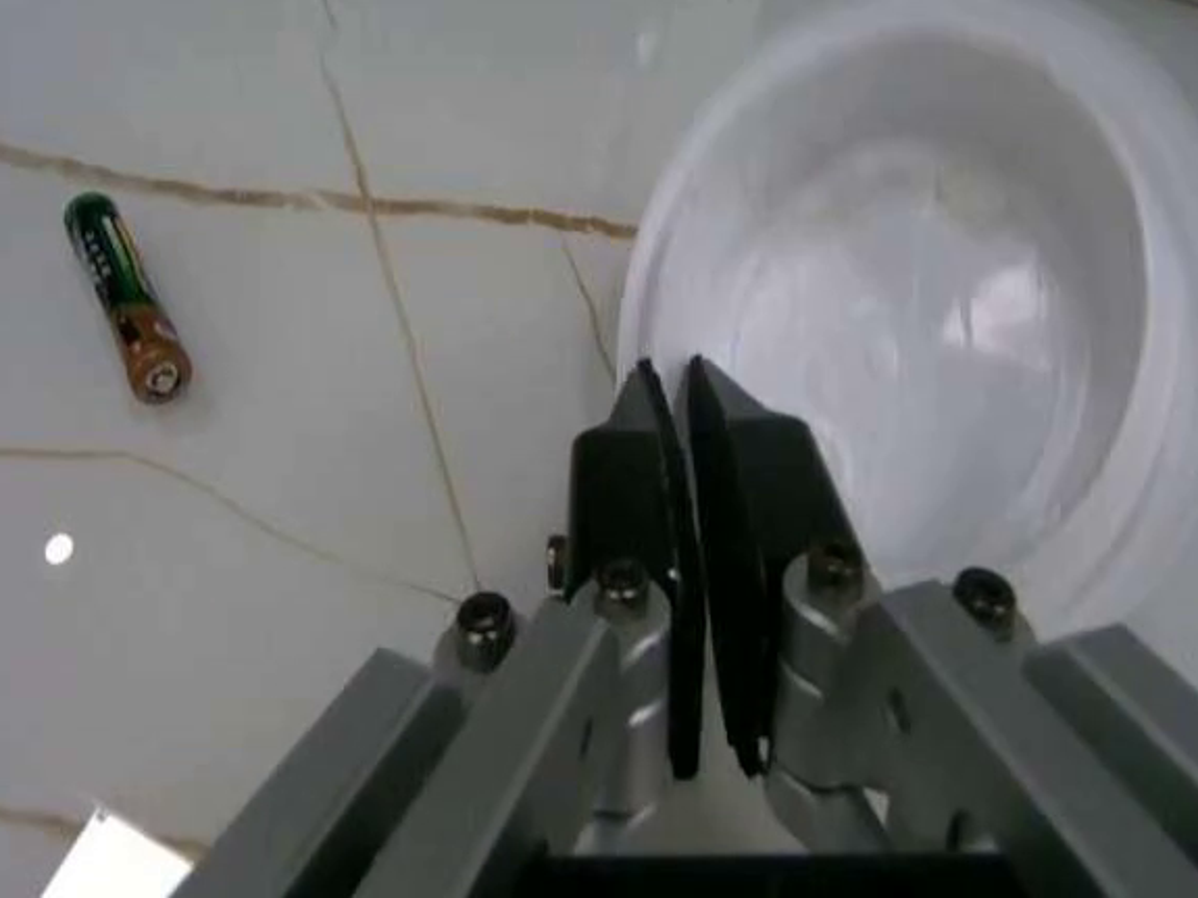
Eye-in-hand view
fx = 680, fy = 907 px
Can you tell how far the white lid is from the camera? 140 millimetres
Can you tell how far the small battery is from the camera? 129 millimetres
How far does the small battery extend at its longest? 44 millimetres
